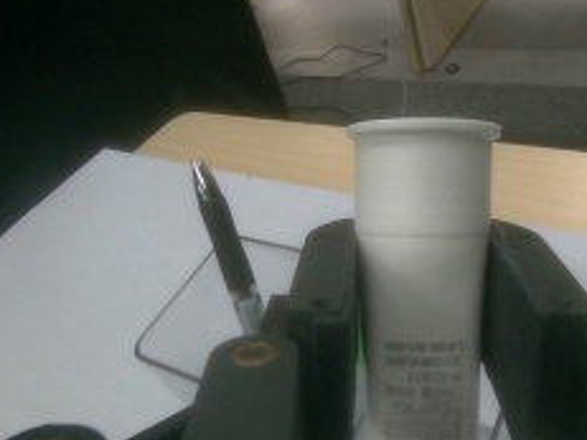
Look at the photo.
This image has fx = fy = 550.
Along the camera's viewing axis, the black pen located at [224, 242] is 9 in out.
Ranking the white tube located at [423, 181] and the surface at [583, 143] by depth, the farther comes out as the surface at [583, 143].
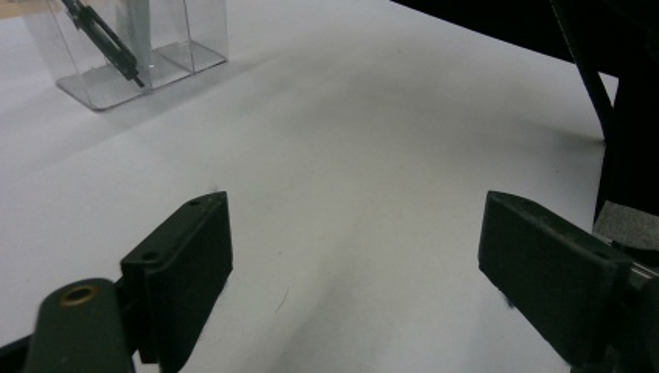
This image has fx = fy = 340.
Along the camera's viewing axis, the surface at [204, 146] is 9 in out.
Ranking the surface at [221, 45] and the surface at [370, 165] by depth, the farther comes out as the surface at [221, 45].
